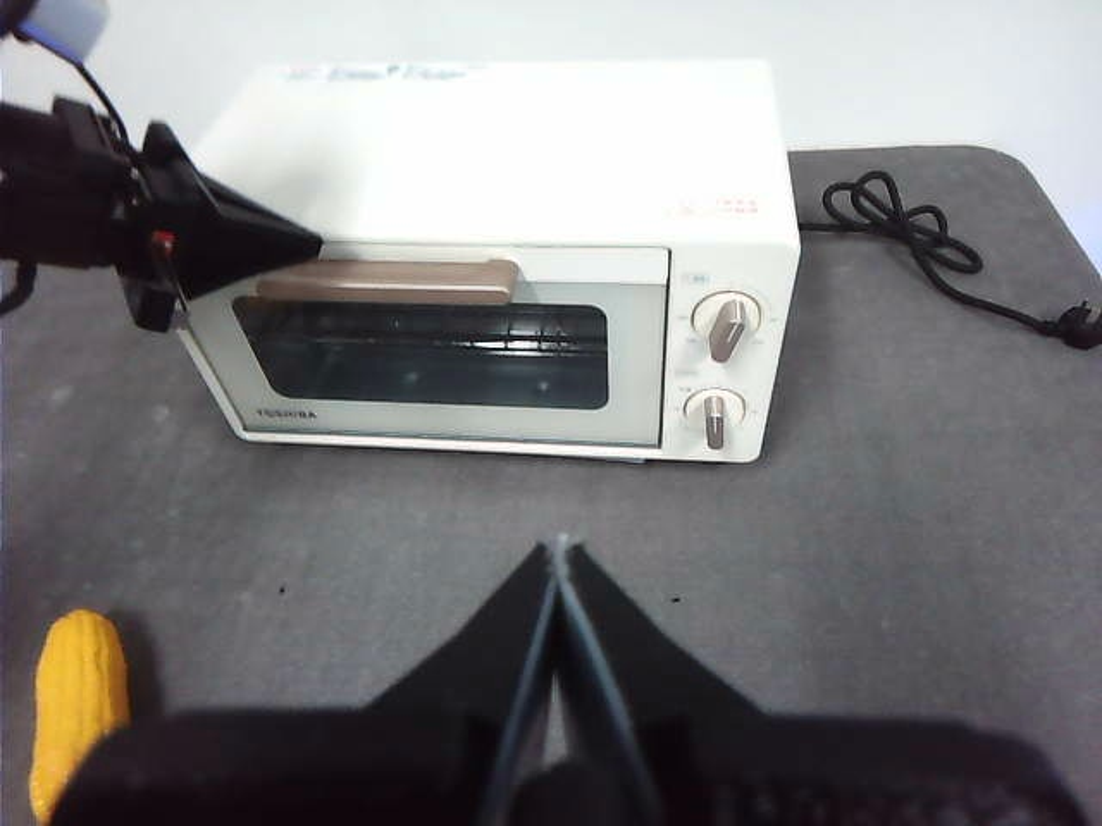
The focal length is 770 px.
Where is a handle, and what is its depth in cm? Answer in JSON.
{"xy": [388, 277], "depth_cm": 40.4}
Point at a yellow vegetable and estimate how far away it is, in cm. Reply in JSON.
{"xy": [80, 706], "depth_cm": 40.9}
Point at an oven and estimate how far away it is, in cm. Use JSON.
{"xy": [517, 164], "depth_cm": 44.7}
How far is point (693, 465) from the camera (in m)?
0.55
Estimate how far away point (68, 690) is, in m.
0.42
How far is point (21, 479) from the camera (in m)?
0.56
